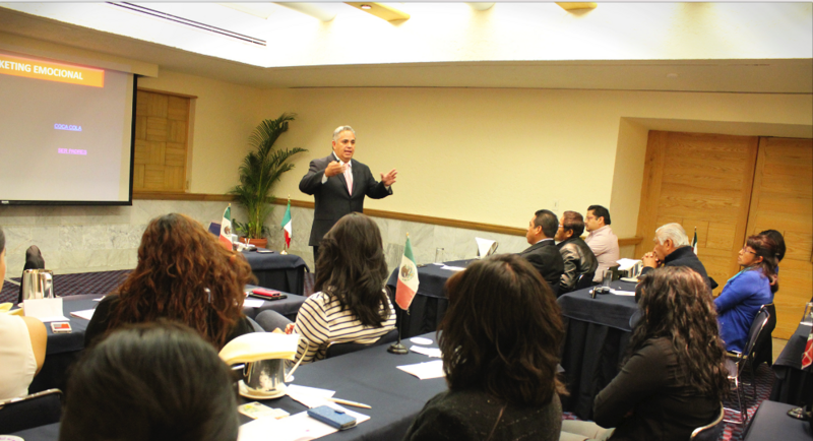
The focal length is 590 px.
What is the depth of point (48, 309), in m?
2.77
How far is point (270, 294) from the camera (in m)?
3.63
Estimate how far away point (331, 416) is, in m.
1.67
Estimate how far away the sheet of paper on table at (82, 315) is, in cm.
286.3
